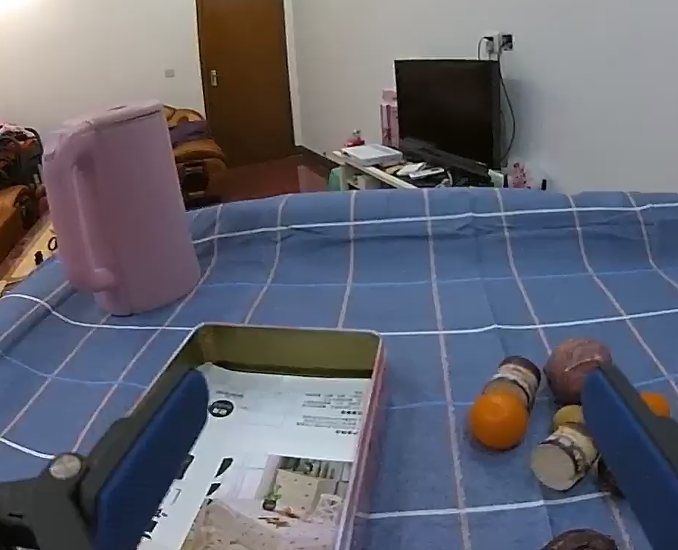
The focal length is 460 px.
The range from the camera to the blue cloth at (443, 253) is 50 cm.
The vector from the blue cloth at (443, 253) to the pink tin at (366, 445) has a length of 30 cm.
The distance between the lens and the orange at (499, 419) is 26 cm.
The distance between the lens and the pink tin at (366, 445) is 24 cm.
